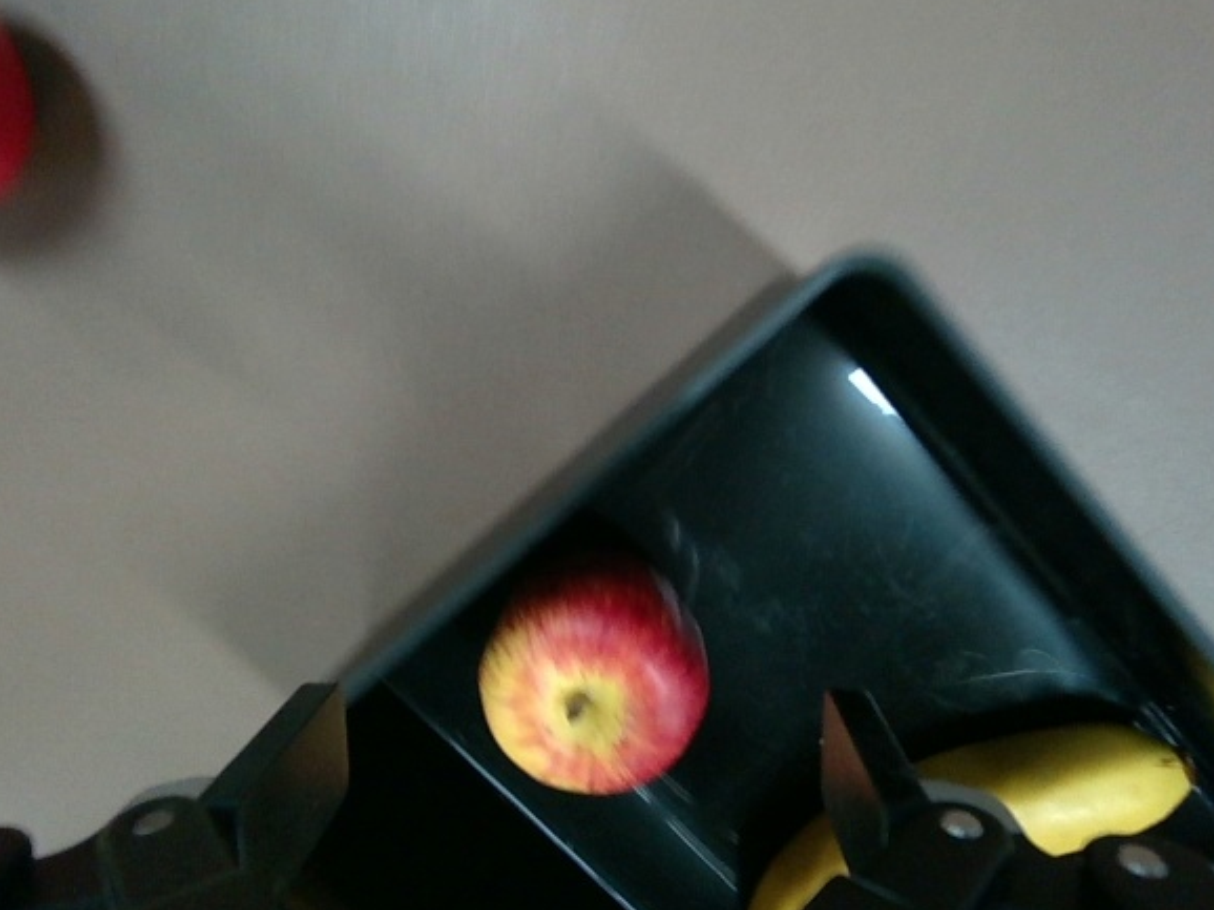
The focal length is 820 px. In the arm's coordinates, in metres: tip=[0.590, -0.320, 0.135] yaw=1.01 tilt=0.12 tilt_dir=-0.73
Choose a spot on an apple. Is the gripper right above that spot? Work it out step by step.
Apple: at (593, 669)
Where the gripper would land: (607, 565)
Gap right in the picture ~ -0.004 m
Gap up in the picture ~ -0.025 m
Picture right, in the arm's axes = (cos(yaw), sin(yaw)) = (cos(1.01), sin(1.01)) = (0.532, 0.847)
Picture up, in the arm's axes = (-sin(yaw), cos(yaw)) = (-0.847, 0.532)
Move = gap right * picture right + gap up * picture up = -0.004 * (0.532, 0.847) + (-0.025) * (-0.847, 0.532) = (0.019, -0.017) m
New position = tip + move = (0.590, -0.320) + (0.019, -0.017) = (0.609, -0.337) m
Distance to move = sqrt(0.019**2 + (-0.017)**2) = 0.025 m
Lined up (within 0.02 m)? 0.025 >= 0.02, so no
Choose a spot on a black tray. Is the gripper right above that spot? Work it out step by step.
Black tray: at (860, 520)
Where the gripper would land: (607, 565)
Gap right in the picture ~ 0.090 m
Gap up in the picture ~ -0.002 m
Picture right, in the arm's axes = (cos(yaw), sin(yaw)) = (cos(1.01), sin(1.01)) = (0.532, 0.847)
Picture up, in the arm's axes = (-sin(yaw), cos(yaw)) = (-0.847, 0.532)
Move = gap right * picture right + gap up * picture up = 0.090 * (0.532, 0.847) + (-0.002) * (-0.847, 0.532) = (0.050, 0.075) m
New position = tip + move = (0.590, -0.320) + (0.050, 0.075) = (0.640, -0.245) m
Distance to move = sqrt(0.050**2 + 0.075**2) = 0.090 m
Lined up (within 0.02 m)? 0.090 >= 0.02, so no
